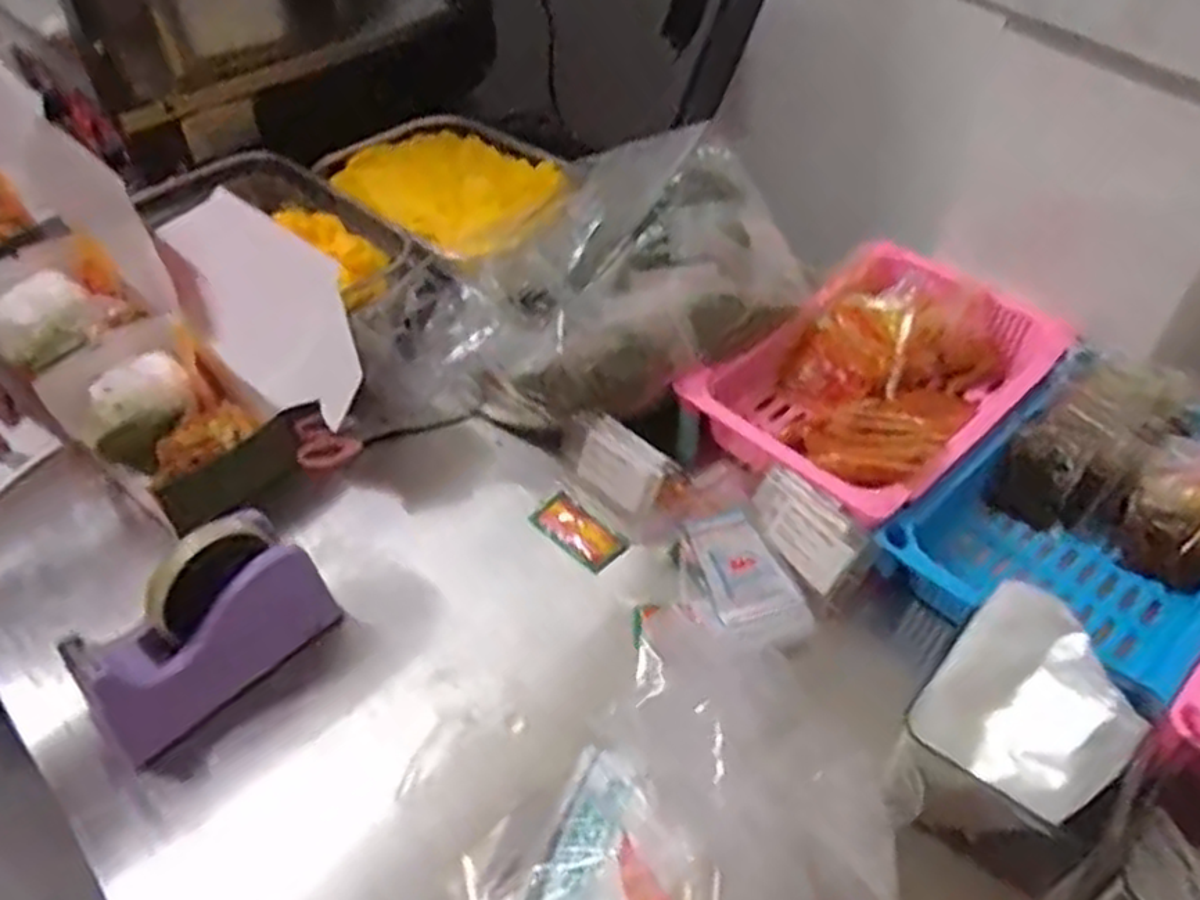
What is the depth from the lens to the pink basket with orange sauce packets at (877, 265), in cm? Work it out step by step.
Opposite edges: (674, 388), (1073, 331)
Physical span across the line of sight ~ 33.5 cm
Apparent span = sqrt((1073 - 674)**2 + (388 - 331)**2) = 403 px
Focal length ~ 920 px
Distance = focal length * physical span / apparent span = 920 * 33.5 / 403 = 76.5 cm
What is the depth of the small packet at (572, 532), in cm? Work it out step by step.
Opposite edges: (543, 503), (613, 560)
Physical span across the line of sight ~ 6.9 cm
Apparent span = sqrt((613 - 543)**2 + (560 - 503)**2) = 90 px
Distance = focal length * physical span / apparent span = 920 * 6.9 / 90 = 70.5 cm
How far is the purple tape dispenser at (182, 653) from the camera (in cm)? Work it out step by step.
Opposite edges: (90, 714), (306, 552)
Physical span across the line of sight ~ 17.4 cm
Apparent span = sqrt((306 - 90)**2 + (714 - 552)**2) = 270 px
Distance = focal length * physical span / apparent span = 920 * 17.4 / 270 = 59.3 cm
